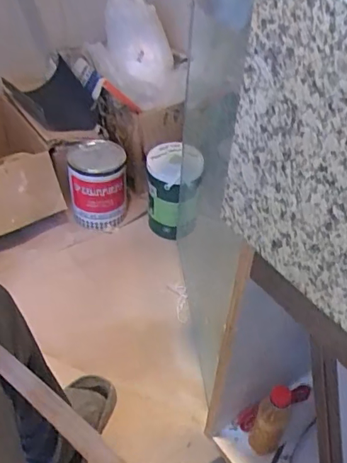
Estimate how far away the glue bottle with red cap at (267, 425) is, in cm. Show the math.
Opposite edges: (283, 385), (259, 455)
Real span ~ 12.1 cm
Apparent span = sqrt((283 - 259)**2 + (455 - 385)**2) = 74 px
Focal length ~ 500 px
Distance from the camera = focal length * real span / apparent span = 500 * 12.1 / 74 = 81.8 cm
